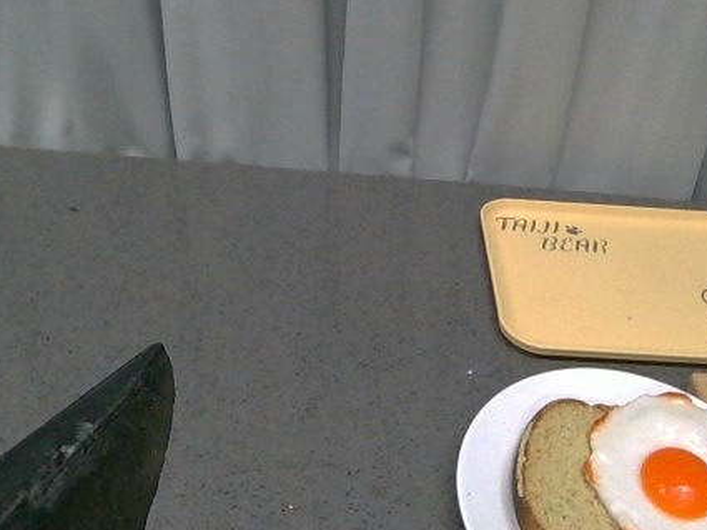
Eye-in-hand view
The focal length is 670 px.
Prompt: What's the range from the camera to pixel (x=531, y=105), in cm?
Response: 67.5 centimeters

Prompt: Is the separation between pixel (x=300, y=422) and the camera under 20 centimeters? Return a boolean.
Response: false

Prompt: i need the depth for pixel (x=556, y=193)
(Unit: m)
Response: 0.727 meters

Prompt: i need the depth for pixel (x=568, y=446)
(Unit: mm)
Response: 372 millimeters

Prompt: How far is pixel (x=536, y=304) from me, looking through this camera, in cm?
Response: 56.3 centimeters

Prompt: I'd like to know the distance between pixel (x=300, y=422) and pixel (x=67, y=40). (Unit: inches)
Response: 19.1 inches

